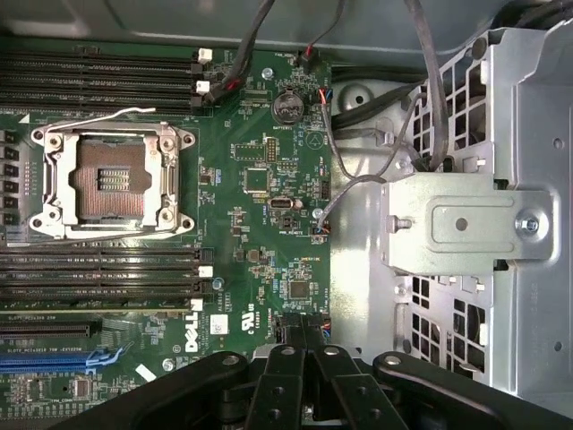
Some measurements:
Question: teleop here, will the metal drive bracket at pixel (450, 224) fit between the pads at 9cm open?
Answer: Yep

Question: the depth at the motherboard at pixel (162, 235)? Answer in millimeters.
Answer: 230

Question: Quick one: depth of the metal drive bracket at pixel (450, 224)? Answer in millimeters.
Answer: 168

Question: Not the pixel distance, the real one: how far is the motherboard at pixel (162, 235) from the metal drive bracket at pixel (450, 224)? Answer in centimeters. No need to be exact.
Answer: 17

